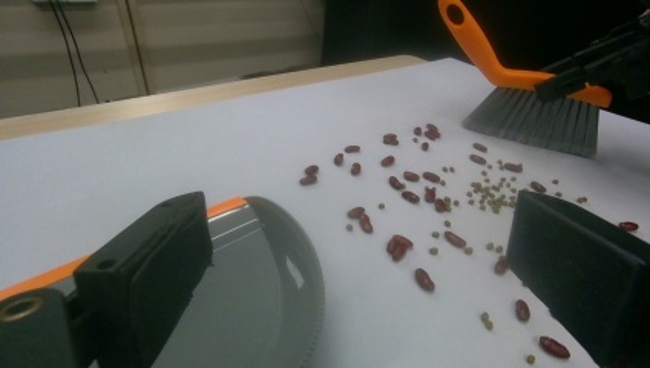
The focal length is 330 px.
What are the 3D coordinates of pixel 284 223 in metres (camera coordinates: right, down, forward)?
(-0.027, 0.025, 0.217)

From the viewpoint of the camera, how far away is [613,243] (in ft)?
0.212

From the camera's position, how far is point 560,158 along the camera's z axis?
36.9cm

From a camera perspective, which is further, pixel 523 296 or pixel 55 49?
pixel 55 49

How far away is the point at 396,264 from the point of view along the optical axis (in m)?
0.224

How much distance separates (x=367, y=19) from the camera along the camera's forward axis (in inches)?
54.84

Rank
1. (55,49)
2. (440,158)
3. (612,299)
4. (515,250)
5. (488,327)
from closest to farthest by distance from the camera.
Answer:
(612,299)
(515,250)
(488,327)
(440,158)
(55,49)

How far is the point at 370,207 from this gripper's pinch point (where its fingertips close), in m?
0.158

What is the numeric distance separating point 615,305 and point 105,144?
1.165 feet

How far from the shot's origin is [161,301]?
0.224ft

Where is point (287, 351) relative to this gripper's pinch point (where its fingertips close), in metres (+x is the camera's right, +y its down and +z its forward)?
(-0.029, 0.078, 0.055)

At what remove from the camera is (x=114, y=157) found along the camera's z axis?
0.945 feet

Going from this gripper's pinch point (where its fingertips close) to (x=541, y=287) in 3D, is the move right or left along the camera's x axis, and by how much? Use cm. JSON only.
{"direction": "right", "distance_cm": 4.3}

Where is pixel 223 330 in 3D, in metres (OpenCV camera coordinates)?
(-0.054, 0.077, 0.175)

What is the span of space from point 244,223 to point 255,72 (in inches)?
58.93

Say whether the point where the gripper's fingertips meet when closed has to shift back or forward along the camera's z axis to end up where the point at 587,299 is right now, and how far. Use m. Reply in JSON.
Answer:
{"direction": "back", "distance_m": 0.046}

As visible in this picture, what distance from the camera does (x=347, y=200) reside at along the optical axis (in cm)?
27.4

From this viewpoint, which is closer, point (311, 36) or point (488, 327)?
point (488, 327)

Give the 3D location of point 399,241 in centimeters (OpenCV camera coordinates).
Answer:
(5.3, 4.1, 23.7)

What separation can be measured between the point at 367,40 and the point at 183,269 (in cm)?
150.9

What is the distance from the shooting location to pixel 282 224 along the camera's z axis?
0.217 metres

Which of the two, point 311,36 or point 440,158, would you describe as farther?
point 311,36

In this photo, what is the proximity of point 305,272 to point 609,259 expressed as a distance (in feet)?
0.481

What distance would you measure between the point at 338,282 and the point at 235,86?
0.373 metres

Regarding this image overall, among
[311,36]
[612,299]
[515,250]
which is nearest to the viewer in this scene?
[612,299]

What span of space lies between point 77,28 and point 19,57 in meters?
0.189

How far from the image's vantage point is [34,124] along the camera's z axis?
1.155ft
